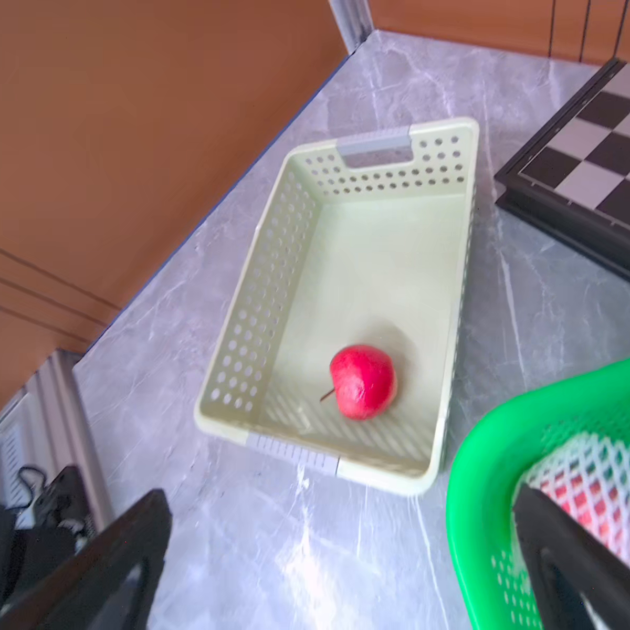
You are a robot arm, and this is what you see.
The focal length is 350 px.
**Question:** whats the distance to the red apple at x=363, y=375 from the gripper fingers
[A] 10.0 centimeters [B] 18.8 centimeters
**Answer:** [B] 18.8 centimeters

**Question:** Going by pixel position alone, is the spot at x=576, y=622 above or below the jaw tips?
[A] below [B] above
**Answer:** [A] below

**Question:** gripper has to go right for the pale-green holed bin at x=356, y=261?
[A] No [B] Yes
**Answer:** [B] Yes

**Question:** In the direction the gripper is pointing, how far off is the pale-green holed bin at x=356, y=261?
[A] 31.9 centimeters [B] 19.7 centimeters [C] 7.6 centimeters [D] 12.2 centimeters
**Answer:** [A] 31.9 centimeters

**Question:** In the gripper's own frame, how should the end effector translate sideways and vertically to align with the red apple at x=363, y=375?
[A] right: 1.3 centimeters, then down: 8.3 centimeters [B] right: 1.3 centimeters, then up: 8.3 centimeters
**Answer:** [A] right: 1.3 centimeters, then down: 8.3 centimeters

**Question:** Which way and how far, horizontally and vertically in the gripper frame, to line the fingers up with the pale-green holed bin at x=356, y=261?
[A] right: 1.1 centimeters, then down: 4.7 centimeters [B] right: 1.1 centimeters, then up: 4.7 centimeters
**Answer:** [A] right: 1.1 centimeters, then down: 4.7 centimeters

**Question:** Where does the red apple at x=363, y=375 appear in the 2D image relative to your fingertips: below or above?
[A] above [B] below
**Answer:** [A] above

